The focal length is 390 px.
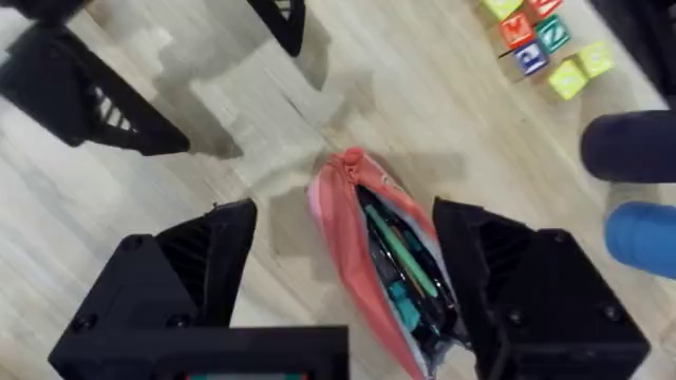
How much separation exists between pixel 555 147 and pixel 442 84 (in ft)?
0.475

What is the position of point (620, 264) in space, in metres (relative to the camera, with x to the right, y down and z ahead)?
(0.318, 0.091, 0.441)

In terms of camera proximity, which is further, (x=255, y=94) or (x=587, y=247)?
(x=587, y=247)

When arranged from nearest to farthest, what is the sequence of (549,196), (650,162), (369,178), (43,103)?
(43,103) < (369,178) < (650,162) < (549,196)

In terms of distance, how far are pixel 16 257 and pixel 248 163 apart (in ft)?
0.806

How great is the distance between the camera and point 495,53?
40.8 cm

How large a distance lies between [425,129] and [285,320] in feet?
0.825

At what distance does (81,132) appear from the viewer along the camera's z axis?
0.221 m

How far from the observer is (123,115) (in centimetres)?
23.4

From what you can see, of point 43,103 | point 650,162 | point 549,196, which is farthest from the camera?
point 549,196

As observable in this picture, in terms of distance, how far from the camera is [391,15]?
15.75 inches

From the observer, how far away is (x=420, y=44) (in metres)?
0.405

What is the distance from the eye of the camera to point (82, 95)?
21.5cm

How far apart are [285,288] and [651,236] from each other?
1.220ft

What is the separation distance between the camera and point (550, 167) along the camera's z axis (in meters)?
0.426

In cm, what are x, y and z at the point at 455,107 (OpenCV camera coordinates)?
(12.0, -8.3, 41.2)

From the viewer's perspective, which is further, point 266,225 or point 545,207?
point 545,207

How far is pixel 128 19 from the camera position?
1.235 ft

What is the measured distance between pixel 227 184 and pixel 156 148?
14.6cm

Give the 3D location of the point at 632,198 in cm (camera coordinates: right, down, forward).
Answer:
(32.8, 1.6, 43.7)

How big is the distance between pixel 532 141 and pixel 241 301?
0.357 m

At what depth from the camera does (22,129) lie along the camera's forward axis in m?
0.373
